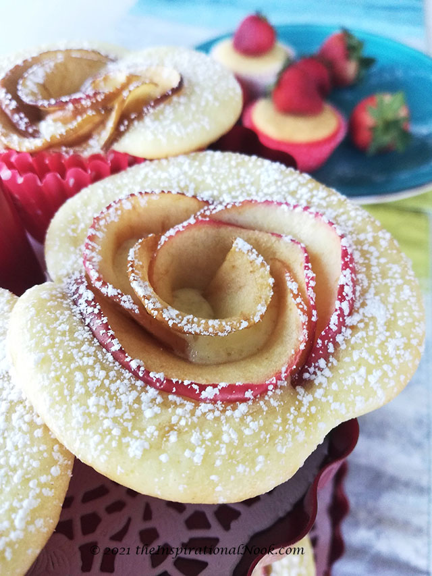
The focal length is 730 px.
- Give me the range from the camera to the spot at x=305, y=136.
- 31.2 centimetres.
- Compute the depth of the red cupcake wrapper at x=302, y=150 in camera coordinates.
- 30.9 centimetres.
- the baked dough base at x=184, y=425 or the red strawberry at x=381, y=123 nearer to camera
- The baked dough base.
